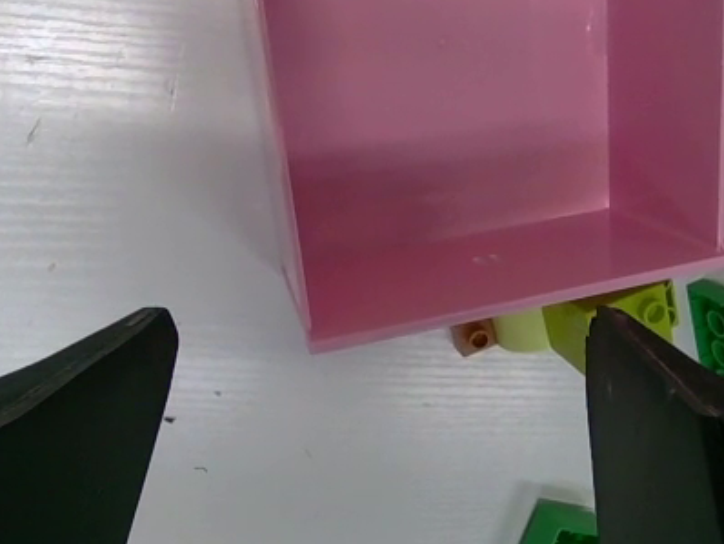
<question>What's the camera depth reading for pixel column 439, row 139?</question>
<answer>0.282 m</answer>
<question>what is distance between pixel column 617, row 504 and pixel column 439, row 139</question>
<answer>0.187 m</answer>
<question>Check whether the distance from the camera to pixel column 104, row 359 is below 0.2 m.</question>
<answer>yes</answer>
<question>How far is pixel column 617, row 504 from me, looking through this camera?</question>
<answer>0.118 m</answer>
